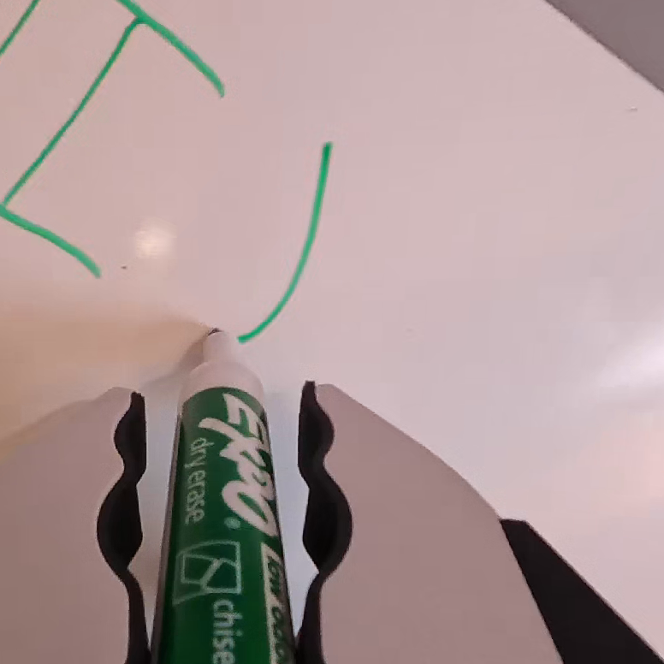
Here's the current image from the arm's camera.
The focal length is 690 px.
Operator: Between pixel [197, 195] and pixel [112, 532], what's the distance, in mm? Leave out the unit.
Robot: 96
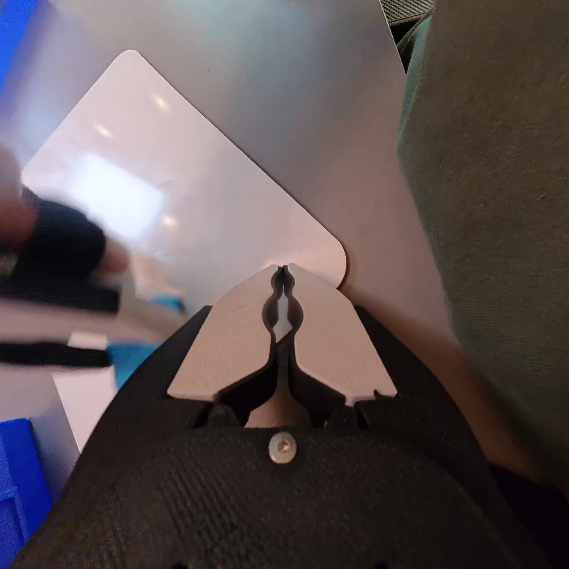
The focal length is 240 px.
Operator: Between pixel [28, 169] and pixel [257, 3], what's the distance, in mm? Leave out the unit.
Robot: 283
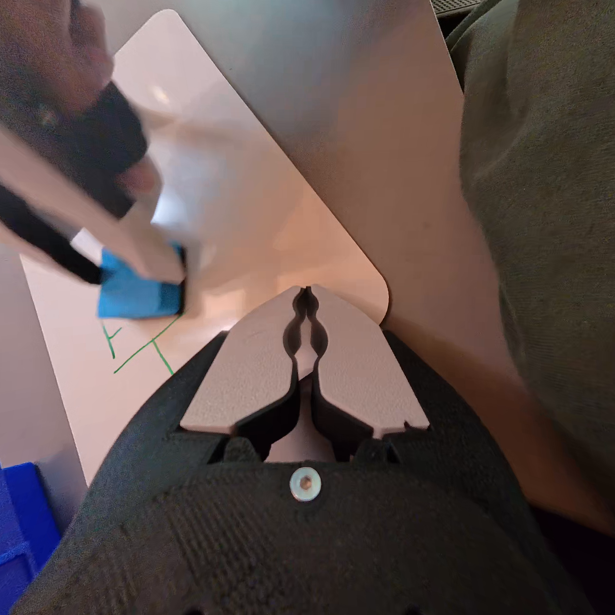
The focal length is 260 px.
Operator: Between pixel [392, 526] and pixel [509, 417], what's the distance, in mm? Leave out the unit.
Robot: 105
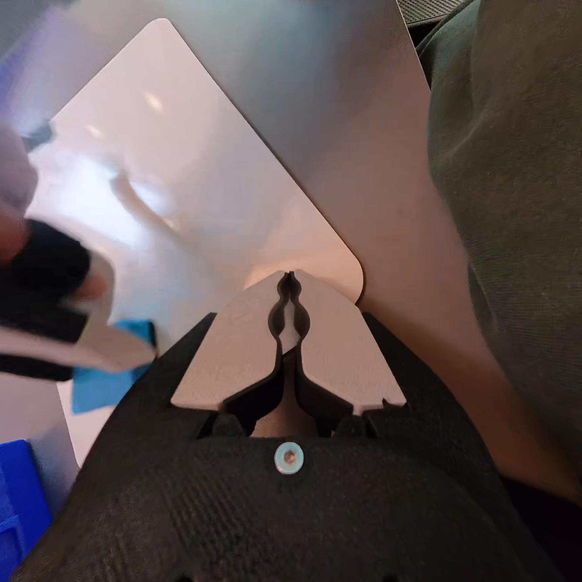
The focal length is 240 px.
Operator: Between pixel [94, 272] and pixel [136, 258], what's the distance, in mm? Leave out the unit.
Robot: 66
